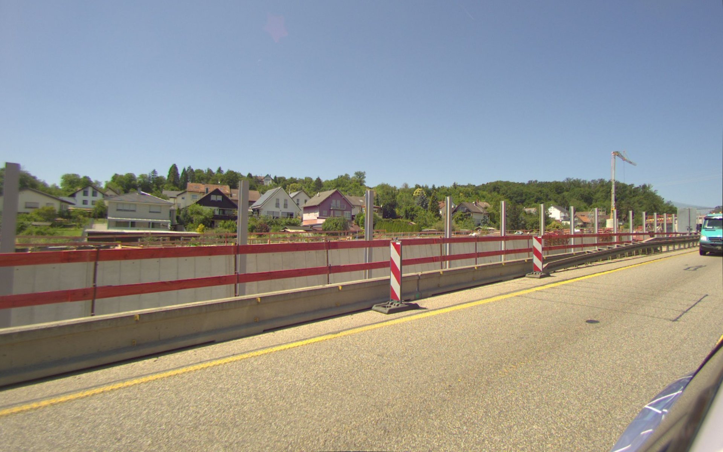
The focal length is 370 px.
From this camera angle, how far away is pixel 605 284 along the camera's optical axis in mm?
9539

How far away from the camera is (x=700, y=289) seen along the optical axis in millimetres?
8843

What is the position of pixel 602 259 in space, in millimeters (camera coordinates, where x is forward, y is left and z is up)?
(16159, -10639, -1563)

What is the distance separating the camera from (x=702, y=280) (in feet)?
34.1

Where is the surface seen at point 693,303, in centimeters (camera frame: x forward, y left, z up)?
(723, -651, -152)

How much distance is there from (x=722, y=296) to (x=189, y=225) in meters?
68.2

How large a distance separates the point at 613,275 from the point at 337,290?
29.6 metres

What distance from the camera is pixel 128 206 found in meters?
66.3

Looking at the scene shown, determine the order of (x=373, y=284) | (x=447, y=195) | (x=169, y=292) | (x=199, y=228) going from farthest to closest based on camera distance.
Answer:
(x=199, y=228) → (x=373, y=284) → (x=169, y=292) → (x=447, y=195)

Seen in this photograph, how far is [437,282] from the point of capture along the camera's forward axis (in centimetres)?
822

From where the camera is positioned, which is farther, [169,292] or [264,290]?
[264,290]

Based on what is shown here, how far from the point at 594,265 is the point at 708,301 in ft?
23.1

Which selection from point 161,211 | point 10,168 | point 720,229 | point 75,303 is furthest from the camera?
point 161,211

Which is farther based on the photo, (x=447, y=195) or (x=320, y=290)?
(x=320, y=290)

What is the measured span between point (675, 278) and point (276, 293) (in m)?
29.3

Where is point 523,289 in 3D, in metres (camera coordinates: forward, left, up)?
(8.69, -3.89, -1.51)

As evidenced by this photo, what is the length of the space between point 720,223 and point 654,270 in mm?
13870

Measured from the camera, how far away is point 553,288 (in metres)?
8.82

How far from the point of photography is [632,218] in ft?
121

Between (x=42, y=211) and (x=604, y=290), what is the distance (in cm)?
9838

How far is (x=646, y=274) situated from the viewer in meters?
11.5

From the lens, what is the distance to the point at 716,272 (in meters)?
12.1

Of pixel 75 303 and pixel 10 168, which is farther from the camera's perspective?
pixel 75 303
